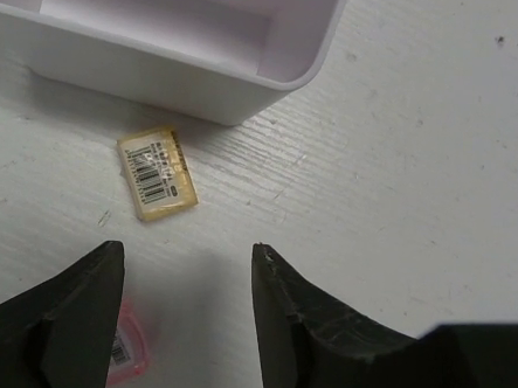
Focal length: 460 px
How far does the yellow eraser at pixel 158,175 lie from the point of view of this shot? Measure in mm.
~170 millimetres
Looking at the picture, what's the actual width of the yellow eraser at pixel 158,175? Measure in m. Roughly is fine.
~0.02 metres
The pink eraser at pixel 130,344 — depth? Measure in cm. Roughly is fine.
~17 centimetres
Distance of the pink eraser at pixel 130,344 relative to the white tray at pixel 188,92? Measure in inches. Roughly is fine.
~4 inches
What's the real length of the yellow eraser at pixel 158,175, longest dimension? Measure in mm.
~32 millimetres
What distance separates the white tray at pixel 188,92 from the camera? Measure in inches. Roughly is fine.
~6 inches
